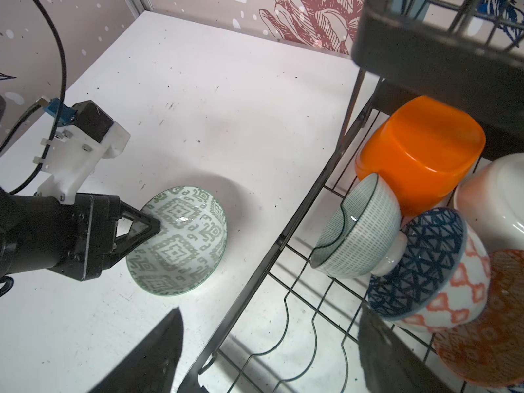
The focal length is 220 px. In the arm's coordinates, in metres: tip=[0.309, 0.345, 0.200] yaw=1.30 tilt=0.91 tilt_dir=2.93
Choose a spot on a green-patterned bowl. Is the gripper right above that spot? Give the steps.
Green-patterned bowl: pixel (179, 241)
Where the gripper would land: (281, 310)
Offset right in the picture ≈ -0.132 m
Offset up in the picture ≈ 0.078 m
Picture right, in the arm's axes = (cos(yaw), sin(yaw)) = (cos(1.30), sin(1.30)) = (0.267, 0.964)
Picture up, in the arm's axes = (-sin(yaw), cos(yaw)) = (-0.964, 0.267)
Move = offset right * picture right + offset up * picture up = -0.132 * (0.267, 0.964) + 0.078 * (-0.964, 0.267) = (-0.110, -0.106) m
Target = tip + move = (0.309, 0.345) + (-0.110, -0.106) = (0.199, 0.239) m
Length of the move = sqrt((-0.110)^2 + (-0.106)^2) = 0.153 m
Lined up (within 0.02 m)? 0.153 >= 0.02, so no
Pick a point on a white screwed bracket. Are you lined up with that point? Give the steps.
White screwed bracket: pixel (73, 163)
Where the gripper would land: (281, 310)
Offset right in the picture ≈ -0.174 m
Offset up in the picture ≈ 0.111 m
Picture right, in the arm's axes = (cos(yaw), sin(yaw)) = (cos(1.30), sin(1.30)) = (0.267, 0.964)
Picture up, in the arm's axes = (-sin(yaw), cos(yaw)) = (-0.964, 0.267)
Move = offset right * picture right + offset up * picture up = -0.174 * (0.267, 0.964) + 0.111 * (-0.964, 0.267) = (-0.153, -0.138) m
Target = tip + move = (0.309, 0.345) + (-0.153, -0.138) = (0.156, 0.207) m
Length of the move = sqrt((-0.153)^2 + (-0.138)^2) = 0.206 m
Lined up (within 0.02 m)? 0.206 >= 0.02, so no
